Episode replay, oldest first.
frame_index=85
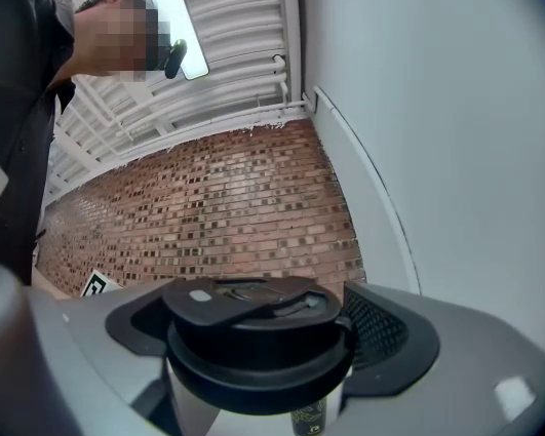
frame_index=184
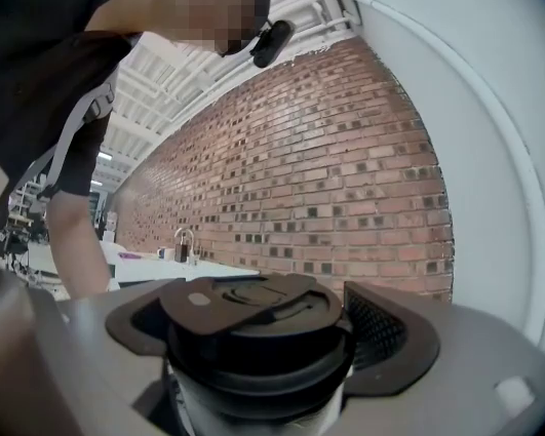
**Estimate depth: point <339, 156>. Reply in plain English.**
It's 65.5 cm away.

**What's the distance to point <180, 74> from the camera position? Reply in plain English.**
The depth is 113.2 cm.

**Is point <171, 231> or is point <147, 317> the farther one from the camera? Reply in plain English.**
Point <171, 231>, I'd say.

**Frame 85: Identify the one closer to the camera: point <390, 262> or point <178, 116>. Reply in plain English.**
Looks like point <390, 262>.

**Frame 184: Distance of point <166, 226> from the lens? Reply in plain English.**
134.1 cm, roughly.

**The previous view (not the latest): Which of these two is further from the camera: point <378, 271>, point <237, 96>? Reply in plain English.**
It's point <237, 96>.

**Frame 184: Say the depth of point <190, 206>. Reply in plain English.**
It's roughly 116.9 cm from the lens.

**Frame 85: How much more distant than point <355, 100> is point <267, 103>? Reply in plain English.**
94.1 cm, approximately.

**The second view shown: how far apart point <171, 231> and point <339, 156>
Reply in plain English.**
About 146.3 cm, straight-line.

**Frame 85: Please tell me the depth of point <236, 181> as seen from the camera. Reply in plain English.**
Depth: 112.5 cm.

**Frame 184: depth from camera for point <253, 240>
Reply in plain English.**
The camera is 80.9 cm from point <253, 240>.

